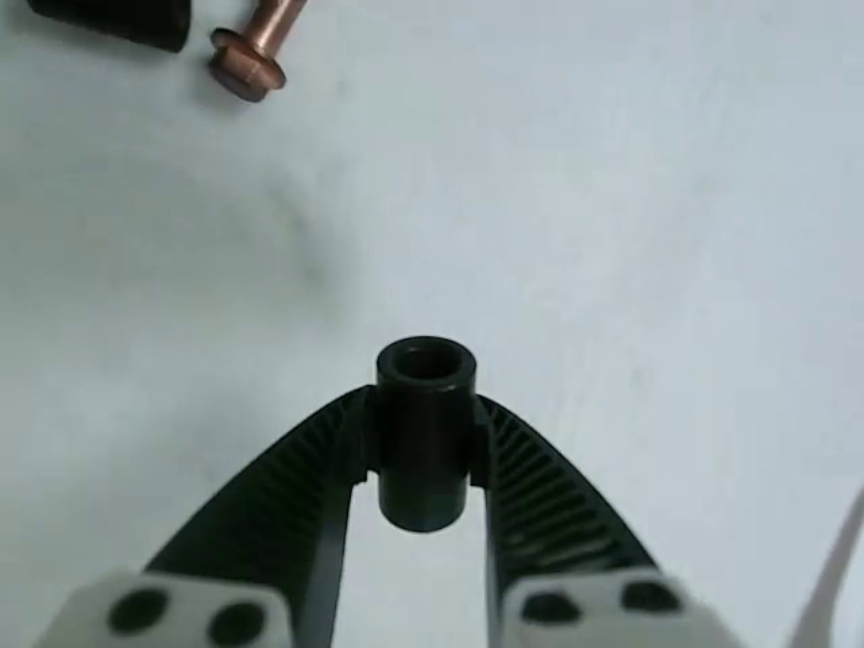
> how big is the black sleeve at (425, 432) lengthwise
1.7 inches.
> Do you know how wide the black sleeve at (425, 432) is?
1.0 inches.
